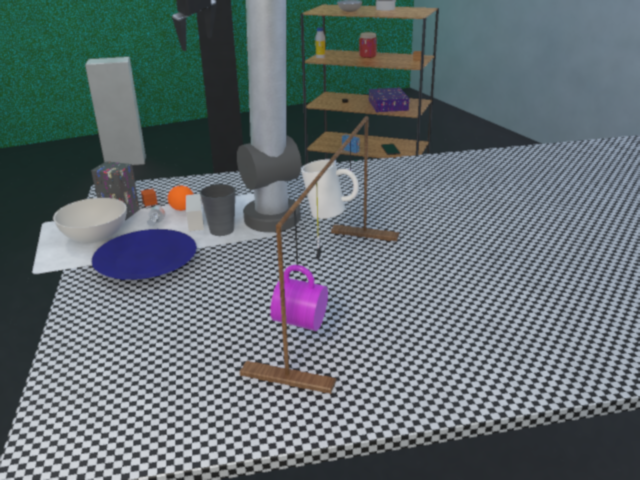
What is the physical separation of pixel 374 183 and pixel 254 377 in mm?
855

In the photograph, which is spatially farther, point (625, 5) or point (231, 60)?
point (625, 5)

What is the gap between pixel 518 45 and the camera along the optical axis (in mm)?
4417

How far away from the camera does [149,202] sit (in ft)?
5.392

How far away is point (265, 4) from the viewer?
124.6 centimetres

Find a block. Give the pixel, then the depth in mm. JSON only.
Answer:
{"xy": [194, 212], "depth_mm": 1491}

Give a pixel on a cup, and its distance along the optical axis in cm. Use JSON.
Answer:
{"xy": [219, 208], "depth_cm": 144.1}

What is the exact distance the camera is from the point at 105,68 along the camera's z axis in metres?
3.885

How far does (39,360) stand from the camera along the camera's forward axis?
109.0cm

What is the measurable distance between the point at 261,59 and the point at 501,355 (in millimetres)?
764

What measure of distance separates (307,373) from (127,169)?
0.801 m

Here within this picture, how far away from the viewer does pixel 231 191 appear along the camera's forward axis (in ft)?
4.886

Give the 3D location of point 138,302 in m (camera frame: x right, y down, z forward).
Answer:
(-0.364, 0.125, 1.244)

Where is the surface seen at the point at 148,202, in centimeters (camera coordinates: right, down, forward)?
(-45.4, -9.9, 164.2)

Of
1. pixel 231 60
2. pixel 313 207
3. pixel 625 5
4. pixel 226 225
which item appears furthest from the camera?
pixel 625 5

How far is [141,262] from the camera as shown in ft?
4.513

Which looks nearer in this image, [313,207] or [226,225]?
[313,207]

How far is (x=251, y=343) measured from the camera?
112.0cm

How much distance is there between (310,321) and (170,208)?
0.764 m
